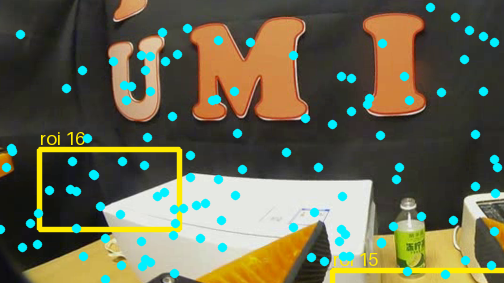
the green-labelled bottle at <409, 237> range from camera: 19 in.
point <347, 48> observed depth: 30 in.
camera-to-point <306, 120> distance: 33 in.
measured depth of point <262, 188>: 23 in.
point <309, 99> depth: 32 in.
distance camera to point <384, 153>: 30 in.
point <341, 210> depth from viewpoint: 17 in.
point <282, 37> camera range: 32 in.
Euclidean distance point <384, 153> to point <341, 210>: 17 in.
